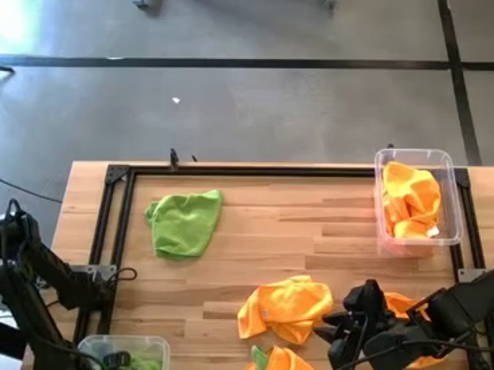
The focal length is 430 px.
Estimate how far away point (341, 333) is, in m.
0.71
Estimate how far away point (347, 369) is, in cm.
66.3
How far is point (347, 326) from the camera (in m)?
0.77
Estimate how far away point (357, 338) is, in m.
0.70
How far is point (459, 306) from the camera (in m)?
0.61
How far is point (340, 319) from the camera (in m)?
0.77
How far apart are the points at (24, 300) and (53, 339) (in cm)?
7.5
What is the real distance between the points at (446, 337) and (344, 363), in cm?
15.5
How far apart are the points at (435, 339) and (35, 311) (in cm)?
60.3
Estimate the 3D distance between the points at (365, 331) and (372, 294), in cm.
6.1
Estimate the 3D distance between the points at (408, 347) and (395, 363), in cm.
3.1
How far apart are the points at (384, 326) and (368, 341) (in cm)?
3.9
